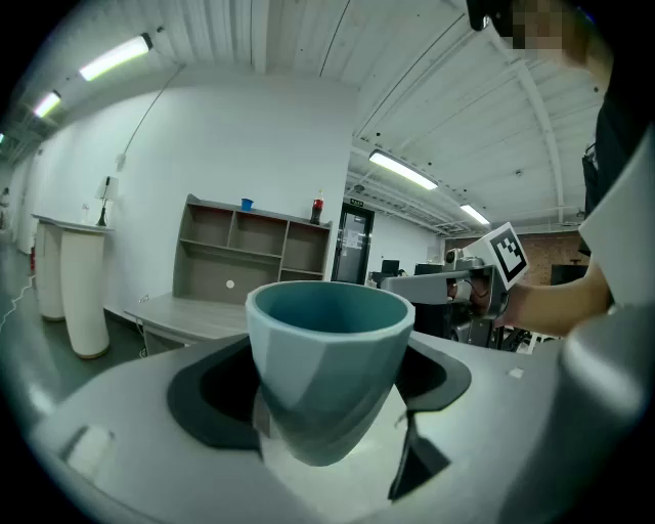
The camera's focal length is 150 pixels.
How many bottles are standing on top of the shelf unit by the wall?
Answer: One
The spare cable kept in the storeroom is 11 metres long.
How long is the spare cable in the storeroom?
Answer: The spare cable is 11 metres long.
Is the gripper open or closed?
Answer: Open, around the cup
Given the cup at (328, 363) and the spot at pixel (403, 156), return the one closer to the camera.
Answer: the cup at (328, 363)
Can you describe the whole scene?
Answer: A teal cup sits in front of the camera, between the dark fingers of a gripper. Behind it is a desk with a wooden shelf unit against a white wall, under a white ceiling with bright strip lights. On the right, a person's arm is near a device that has a black-and-white square marker on it.
